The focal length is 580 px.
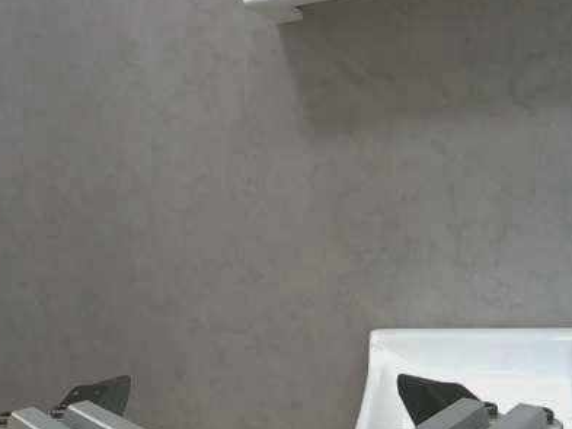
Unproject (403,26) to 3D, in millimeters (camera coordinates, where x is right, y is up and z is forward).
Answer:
(122, 196, 625)

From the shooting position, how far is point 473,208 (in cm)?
64.4

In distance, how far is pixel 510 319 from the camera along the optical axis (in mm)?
658

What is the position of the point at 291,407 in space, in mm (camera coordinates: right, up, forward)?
(7, -257, 743)

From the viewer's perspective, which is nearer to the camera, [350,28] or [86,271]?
[350,28]

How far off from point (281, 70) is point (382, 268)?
256mm

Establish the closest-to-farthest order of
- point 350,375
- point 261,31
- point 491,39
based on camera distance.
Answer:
point 491,39
point 261,31
point 350,375

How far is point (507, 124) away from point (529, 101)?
3.0cm

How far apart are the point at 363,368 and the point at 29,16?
2.018 feet

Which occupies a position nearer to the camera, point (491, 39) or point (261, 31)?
point (491, 39)

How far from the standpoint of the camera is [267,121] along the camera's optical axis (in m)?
0.676

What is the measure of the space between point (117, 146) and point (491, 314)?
0.498 m

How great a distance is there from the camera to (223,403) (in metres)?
0.766

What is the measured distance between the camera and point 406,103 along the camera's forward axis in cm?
63.8

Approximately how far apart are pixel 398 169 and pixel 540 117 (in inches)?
5.88

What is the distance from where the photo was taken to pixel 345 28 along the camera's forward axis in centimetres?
63.7

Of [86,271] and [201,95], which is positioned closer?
[201,95]

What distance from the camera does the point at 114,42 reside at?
0.703 m

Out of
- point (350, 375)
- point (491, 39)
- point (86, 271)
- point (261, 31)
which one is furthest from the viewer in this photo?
point (86, 271)

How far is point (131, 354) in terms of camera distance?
78.5 cm

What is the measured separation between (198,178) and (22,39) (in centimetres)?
29.7

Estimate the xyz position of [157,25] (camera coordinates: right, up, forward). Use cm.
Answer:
(-15.4, 22.5, 68.6)

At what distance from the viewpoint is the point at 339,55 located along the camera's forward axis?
2.113ft
